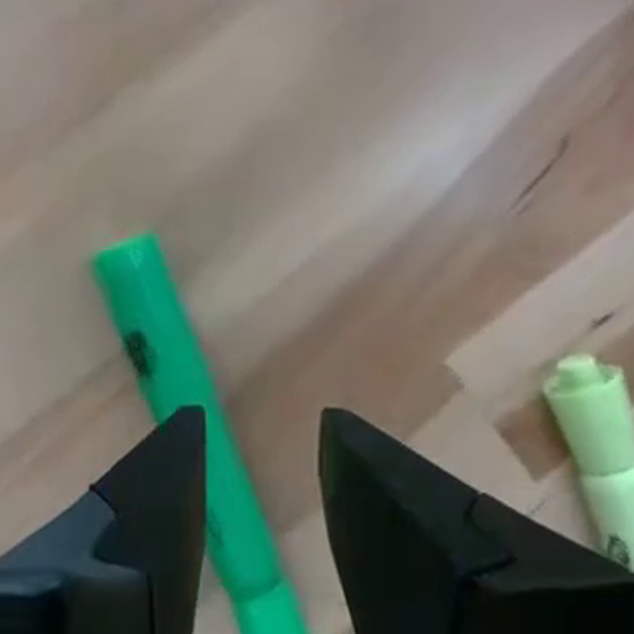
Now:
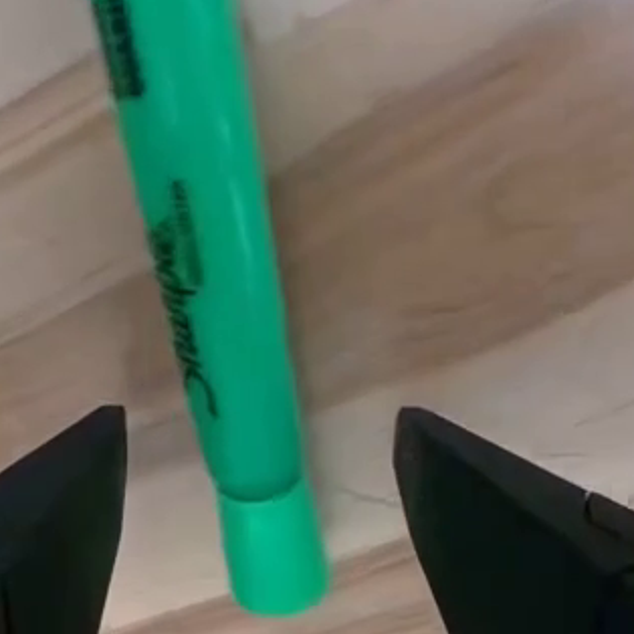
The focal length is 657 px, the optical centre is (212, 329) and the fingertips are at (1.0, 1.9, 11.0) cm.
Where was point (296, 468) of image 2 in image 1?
[277, 571]
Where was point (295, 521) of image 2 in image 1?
[285, 613]
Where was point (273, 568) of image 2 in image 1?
out of view
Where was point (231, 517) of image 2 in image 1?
[242, 616]
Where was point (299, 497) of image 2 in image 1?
[281, 594]
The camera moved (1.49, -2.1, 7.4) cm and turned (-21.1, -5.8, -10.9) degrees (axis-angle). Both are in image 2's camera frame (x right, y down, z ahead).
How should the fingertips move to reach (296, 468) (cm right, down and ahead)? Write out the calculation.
Same point in image 1: (277, 571)
Lens distortion: small
Corrected for the turn = (277, 571) rotated by (21.1, 5.8, 10.9) degrees = (317, 335)
Parallax in y = 335 - 468 = -133 px
Pixels from centre = 335 - 329 = 6 px
Depth = (focal length · move down - pixels from centre · move ahead) / parallax = (657 · (-2.1) - 6 · 7.4) / (-133) = (-1379.7 - 44.4) / (-133) = -1424.1 / (-133) = 10.7 cm
Right of the camera = (x - centre x) · depth / focal length = (296 - 212) · 10.7 / 657 = 1.4 cm
Down from the camera = (y - centre y) · depth / focal length = (468 - 329) · 10.7 / 657 = 2.3 cm
Offset = (right, down, depth) - fingertips = (1.4, 2.3, 10.7) - (1.0, 1.9, 11.0) = (0.4, 0.4, -0.3) cm
Would closing now pinch that exact spot? yes
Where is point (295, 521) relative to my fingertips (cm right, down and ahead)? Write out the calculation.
Same point in image 1: (285, 613)
Lens distortion: small
Corrected for the turn = (285, 613) rotated by (21.1, 5.8, 10.9) degrees = (315, 372)
Parallax in y = 372 - 521 = -149 px
Pixels from centre = 372 - 329 = 43 px
Depth = (focal length · move down - pixels from centre · move ahead) / parallax = (657 · (-2.1) - 43 · 7.4) / (-149) = (-1379.7 - 318.2) / (-149) = -1697.9 / (-149) = 11.4 cm
Right of the camera = (x - centre x) · depth / focal length = (295 - 212) · 11.4 / 657 = 1.4 cm
Down from the camera = (y - centre y) · depth / focal length = (521 - 329) · 11.4 / 657 = 3.3 cm
Offset = (right, down, depth) - fingertips = (1.4, 3.3, 11.4) - (1.0, 1.9, 11.0) = (0.4, 1.4, 0.4) cm
Would closing now pinch that exact spot? maybe
